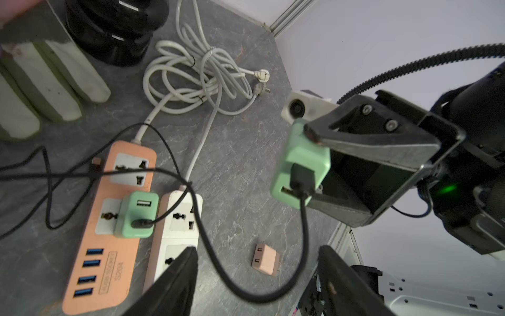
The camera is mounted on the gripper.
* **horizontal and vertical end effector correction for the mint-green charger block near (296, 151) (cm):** 2 to the right / 5 up
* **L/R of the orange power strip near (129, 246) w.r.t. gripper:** left
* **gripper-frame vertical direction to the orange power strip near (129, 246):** down
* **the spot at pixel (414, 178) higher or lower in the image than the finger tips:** higher
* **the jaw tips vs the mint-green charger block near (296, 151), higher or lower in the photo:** lower
